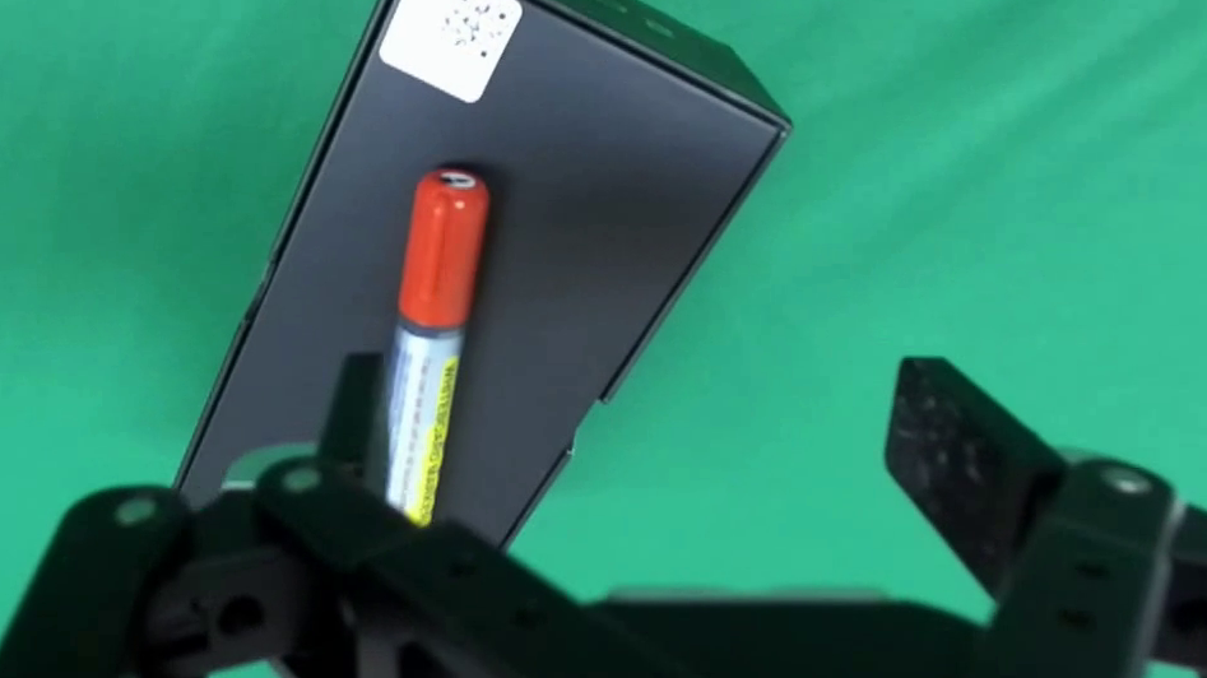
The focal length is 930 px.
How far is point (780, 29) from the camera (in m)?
0.28
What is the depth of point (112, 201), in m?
0.32
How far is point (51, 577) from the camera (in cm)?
9.6
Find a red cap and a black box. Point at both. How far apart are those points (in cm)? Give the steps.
Red cap: at (450, 195), depth ≈ 22.1 cm
Black box: at (530, 80), depth ≈ 21.7 cm
Gap across the image ≈ 3.2 cm
Depth gap = 22.1 − 21.7 = 0.4 cm
Straight-line distance = √(gap across the image² + depth gap²) = √(3.2² + 0.4²) = 3.2 cm
